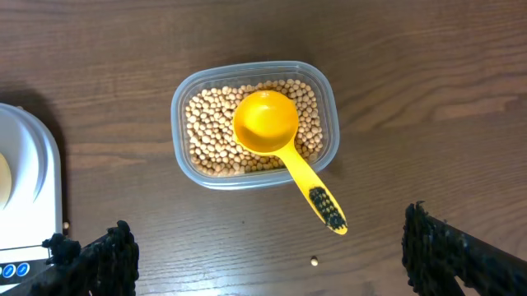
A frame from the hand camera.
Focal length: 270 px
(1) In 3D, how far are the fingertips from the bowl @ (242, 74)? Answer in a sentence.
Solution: The bowl @ (242, 74) lies roughly 20.5 cm from the fingertips.
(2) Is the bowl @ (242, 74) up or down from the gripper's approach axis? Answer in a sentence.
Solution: In the tool frame, pointing straight at the bowl @ (242, 74) requires the gripper to move up.
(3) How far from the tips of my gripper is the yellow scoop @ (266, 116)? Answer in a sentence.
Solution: The Euclidean distance from the gripper fingertips to the yellow scoop @ (266, 116) is 18.6 cm.
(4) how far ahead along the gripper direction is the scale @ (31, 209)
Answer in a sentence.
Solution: The forward distance from the fingertips along the gripper's axis to the scale @ (31, 209) is 15.6 cm.
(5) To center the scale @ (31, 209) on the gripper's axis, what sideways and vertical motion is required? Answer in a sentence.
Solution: To line the gripper up with the scale @ (31, 209) in its own frame, it should move 24.7 cm to the left and 10.8 cm down.
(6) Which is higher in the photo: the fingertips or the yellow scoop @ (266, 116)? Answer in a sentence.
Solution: In the photo, the yellow scoop @ (266, 116) appears higher than the fingertips.
